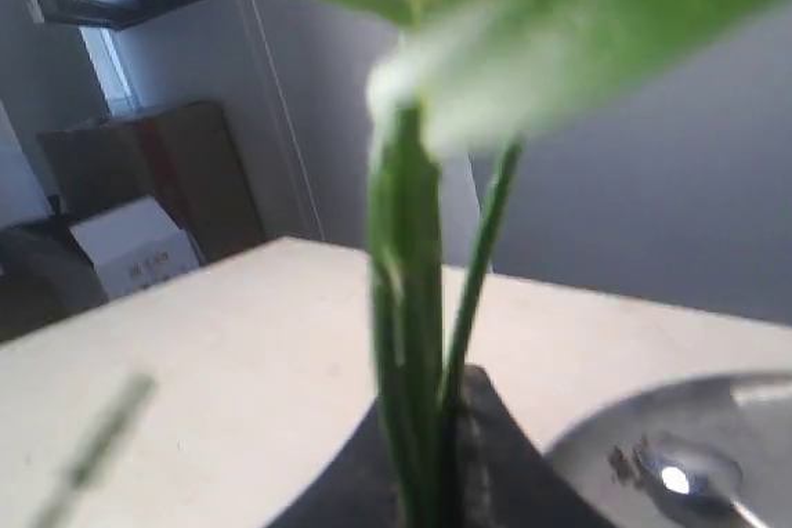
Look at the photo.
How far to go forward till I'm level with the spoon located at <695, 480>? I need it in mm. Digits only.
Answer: 149
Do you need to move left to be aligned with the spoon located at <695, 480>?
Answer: no
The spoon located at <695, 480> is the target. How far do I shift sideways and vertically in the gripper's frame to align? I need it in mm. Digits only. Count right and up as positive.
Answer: [117, -140]
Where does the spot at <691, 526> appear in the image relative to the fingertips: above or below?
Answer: below
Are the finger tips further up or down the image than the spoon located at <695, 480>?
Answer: up
